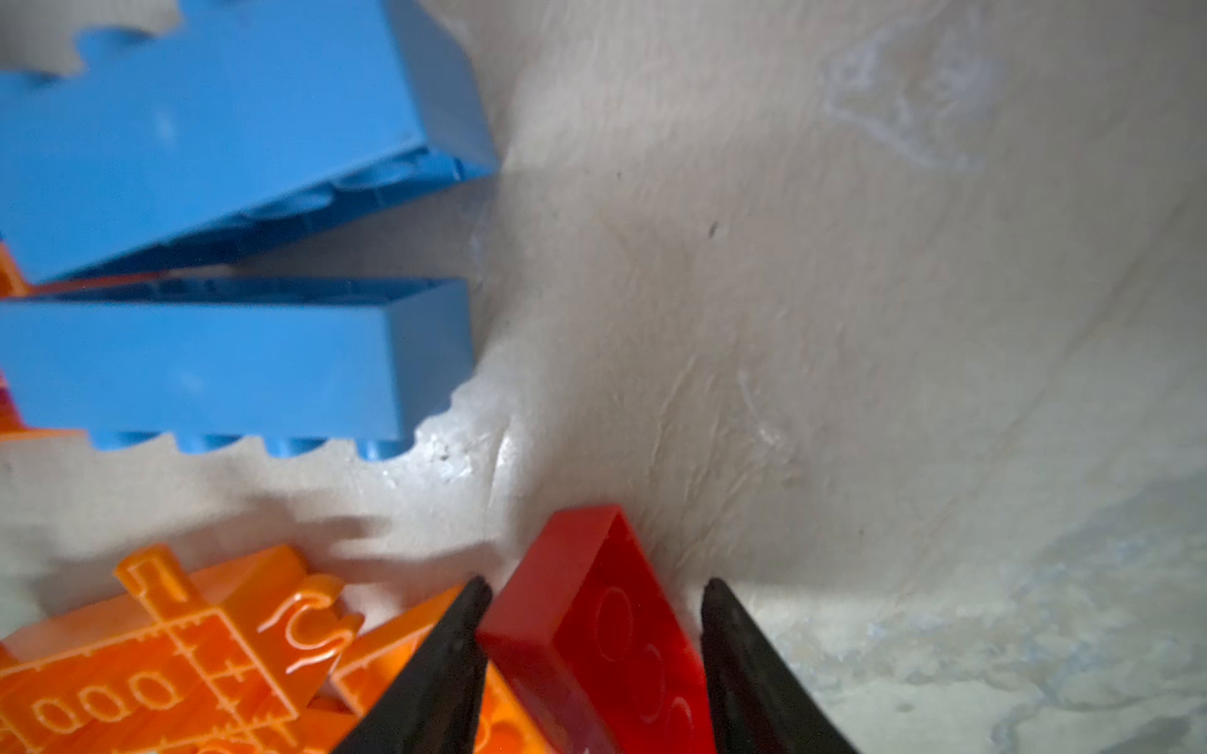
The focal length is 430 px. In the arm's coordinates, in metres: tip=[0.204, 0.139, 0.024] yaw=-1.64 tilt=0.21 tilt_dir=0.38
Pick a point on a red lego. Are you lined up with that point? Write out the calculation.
Red lego: at (580, 634)
Spot straight below the gripper: (591, 614)
Error right in the image ≈ -0.001 m
Error up in the image ≈ 0.011 m (measured parallel to the ground, though from here the point appears below the landing spot)
Image right, in the arm's axes = (cos(yaw), sin(yaw)) = (cos(-1.64), sin(-1.64)) = (-0.069, -0.998)
Image up, in the arm's axes = (-sin(yaw), cos(yaw)) = (0.998, -0.069)
Move = error right · image right + error up · image up = -0.001 · (-0.069, -0.998) + 0.011 · (0.998, -0.069) = (0.011, 0.000) m
Target = tip + move = (0.204, 0.139) + (0.011, 0.000) = (0.215, 0.139) m
Distance to move = √(0.011² + 0.000²) = 0.011 m
Lined up (within 0.02 m)? 0.011 < 0.02, so yes
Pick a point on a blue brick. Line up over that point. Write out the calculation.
Blue brick: at (299, 362)
Spot straight below the gripper: (591, 614)
Error right in the image ≈ -0.040 m
Error up in the image ≈ 0.058 m
Image right, in the arm's axes = (cos(yaw), sin(yaw)) = (cos(-1.64), sin(-1.64)) = (-0.069, -0.998)
Image up, in the arm's axes = (-sin(yaw), cos(yaw)) = (0.998, -0.069)
Move = error right · image right + error up · image up = -0.040 · (-0.069, -0.998) + 0.058 · (0.998, -0.069) = (0.061, 0.036) m
Target = tip + move = (0.204, 0.139) + (0.061, 0.036) = (0.265, 0.175) m
Distance to move = √(0.061² + 0.036²) = 0.071 m
Already lined up (within 0.02 m)? 0.071 ≥ 0.02, so no
